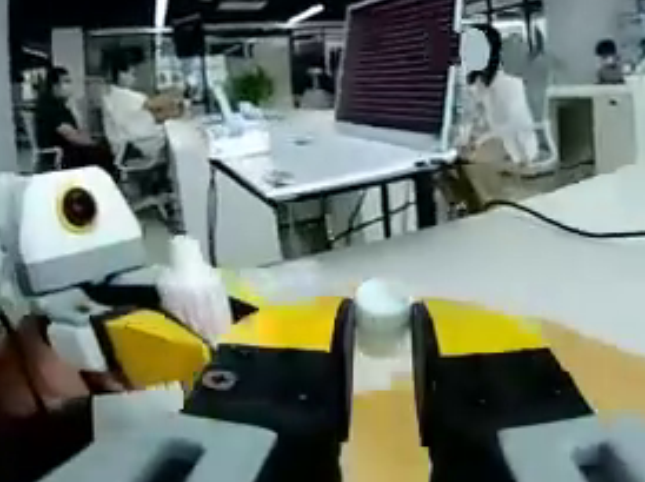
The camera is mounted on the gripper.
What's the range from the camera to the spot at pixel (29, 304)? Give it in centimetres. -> 25.1 centimeters.
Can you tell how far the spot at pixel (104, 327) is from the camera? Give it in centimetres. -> 20.7 centimeters.
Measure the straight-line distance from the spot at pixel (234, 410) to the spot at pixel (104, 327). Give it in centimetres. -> 15.4 centimeters.
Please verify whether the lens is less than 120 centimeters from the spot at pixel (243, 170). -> Yes.
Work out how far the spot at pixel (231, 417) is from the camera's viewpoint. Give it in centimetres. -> 7.6 centimeters.
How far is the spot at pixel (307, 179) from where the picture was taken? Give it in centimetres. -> 61.2 centimeters.
